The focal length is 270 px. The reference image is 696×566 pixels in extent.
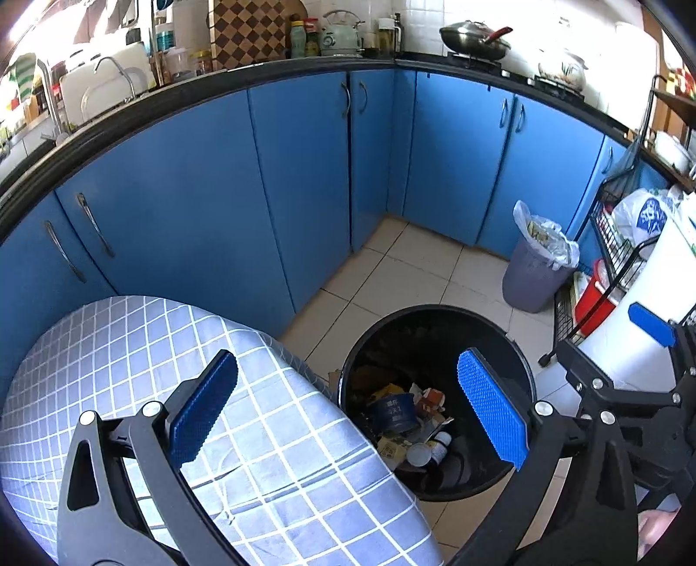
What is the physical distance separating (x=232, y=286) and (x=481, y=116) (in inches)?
38.18

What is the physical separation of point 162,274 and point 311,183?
44.4cm

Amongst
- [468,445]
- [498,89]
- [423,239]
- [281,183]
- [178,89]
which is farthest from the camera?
[423,239]

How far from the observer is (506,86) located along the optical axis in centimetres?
62.0

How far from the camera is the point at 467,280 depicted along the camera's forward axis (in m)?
1.052

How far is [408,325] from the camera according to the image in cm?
31.1

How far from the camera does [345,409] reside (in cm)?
22.6

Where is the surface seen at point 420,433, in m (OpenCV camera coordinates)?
(0.125, 0.261, 0.395)

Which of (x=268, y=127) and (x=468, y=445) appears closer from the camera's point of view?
(x=468, y=445)

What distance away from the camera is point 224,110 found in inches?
14.30

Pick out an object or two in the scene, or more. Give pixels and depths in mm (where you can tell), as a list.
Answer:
- black round trash bin (518,375)
- dark blue paper cup (394,412): 383 mm
- black counter (261,74): 386 mm
- grey checked cloth (131,348): 186 mm

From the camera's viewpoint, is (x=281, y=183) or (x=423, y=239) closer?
(x=281, y=183)

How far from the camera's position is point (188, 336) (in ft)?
0.651

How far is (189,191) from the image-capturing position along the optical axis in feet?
1.254

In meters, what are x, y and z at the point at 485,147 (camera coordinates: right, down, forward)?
(0.515, -0.497, 0.815)

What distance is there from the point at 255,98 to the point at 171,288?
0.390m

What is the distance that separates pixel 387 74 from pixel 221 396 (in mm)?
1043

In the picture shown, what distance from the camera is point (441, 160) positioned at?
0.963 m
